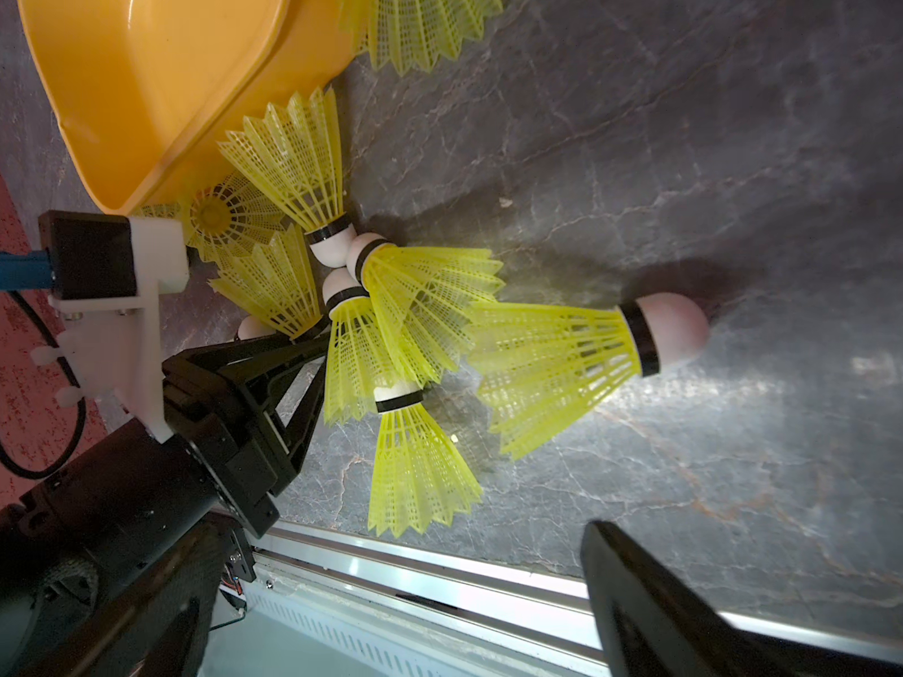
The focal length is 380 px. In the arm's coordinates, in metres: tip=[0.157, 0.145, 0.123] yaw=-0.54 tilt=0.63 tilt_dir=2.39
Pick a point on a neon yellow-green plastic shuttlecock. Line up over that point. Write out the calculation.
Neon yellow-green plastic shuttlecock: pixel (408, 31)
Going straight down, the gripper lands at: (540, 375)
Gap right in the picture ≈ -0.066 m
Gap up in the picture ≈ 0.137 m
Picture right, in the arm's axes = (cos(yaw), sin(yaw)) = (cos(-0.54), sin(-0.54)) = (0.858, -0.514)
Picture up, in the arm's axes = (-sin(yaw), cos(yaw)) = (0.514, 0.858)
Move = gap right · picture right + gap up · picture up = -0.066 · (0.858, -0.514) + 0.137 · (0.514, 0.858) = (0.014, 0.151) m
New position = tip + move = (0.157, 0.145) + (0.014, 0.151) = (0.171, 0.296) m
Length of the move = √(0.014² + 0.151²) = 0.152 m
Lined up before moving (within 0.02 m)? 0.152 ≥ 0.02, so no
